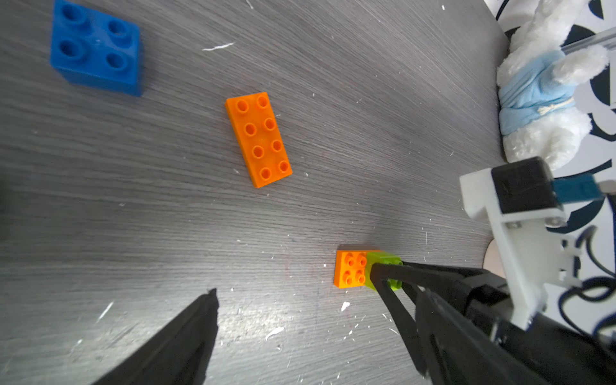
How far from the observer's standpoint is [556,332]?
112mm

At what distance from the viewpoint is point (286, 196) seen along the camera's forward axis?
18.6cm

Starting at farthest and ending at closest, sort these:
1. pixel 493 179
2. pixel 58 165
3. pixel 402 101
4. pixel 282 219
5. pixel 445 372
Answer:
pixel 402 101 → pixel 282 219 → pixel 493 179 → pixel 58 165 → pixel 445 372

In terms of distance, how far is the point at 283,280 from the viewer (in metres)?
0.183

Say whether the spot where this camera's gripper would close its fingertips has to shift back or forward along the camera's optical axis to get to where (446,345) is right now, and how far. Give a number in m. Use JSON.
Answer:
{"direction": "back", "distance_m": 0.018}

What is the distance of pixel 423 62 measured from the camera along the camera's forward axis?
12.05 inches

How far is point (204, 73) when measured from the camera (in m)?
0.153

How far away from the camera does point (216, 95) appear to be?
15.7 cm

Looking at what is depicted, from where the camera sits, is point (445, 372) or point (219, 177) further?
point (219, 177)

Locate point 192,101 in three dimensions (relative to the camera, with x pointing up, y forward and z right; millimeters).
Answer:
(54, 149, -83)

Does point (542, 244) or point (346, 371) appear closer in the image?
point (542, 244)

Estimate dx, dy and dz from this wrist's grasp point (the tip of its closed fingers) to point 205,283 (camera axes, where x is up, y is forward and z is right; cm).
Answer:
(-1.4, 5.6, -7.6)

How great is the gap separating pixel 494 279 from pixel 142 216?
235 mm

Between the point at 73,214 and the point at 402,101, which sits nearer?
the point at 73,214

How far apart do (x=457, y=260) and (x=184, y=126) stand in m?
0.412

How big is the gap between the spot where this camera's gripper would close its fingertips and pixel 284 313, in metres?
0.104

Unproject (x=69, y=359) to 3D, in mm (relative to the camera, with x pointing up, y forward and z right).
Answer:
(-87, 115, -131)

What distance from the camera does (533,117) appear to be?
1.289ft

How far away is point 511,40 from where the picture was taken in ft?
1.603

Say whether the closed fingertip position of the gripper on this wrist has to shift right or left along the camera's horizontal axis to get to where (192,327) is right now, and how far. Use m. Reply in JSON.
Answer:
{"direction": "left", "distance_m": 0.045}

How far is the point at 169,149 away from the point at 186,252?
0.065 metres

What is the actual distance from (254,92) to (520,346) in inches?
8.84

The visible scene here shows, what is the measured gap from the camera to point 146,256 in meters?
0.133

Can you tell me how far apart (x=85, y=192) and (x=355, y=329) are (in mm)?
244

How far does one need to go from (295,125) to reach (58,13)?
0.141 m

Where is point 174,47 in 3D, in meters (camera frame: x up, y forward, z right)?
(0.087, 0.143, -0.093)

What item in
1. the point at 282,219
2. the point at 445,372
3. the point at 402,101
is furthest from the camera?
the point at 402,101
